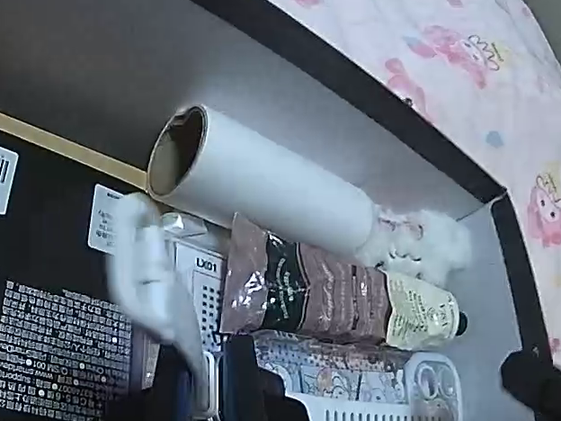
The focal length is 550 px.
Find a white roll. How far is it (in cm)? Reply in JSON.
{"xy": [262, 182], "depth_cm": 22.0}
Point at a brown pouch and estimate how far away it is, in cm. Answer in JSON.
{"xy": [298, 294], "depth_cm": 21.0}
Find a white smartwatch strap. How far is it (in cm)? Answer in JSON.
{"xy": [150, 276], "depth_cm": 18.2}
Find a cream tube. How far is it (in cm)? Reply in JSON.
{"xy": [424, 317], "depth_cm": 24.2}
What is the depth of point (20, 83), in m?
0.208
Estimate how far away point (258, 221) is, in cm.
22.5
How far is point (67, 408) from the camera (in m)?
0.147
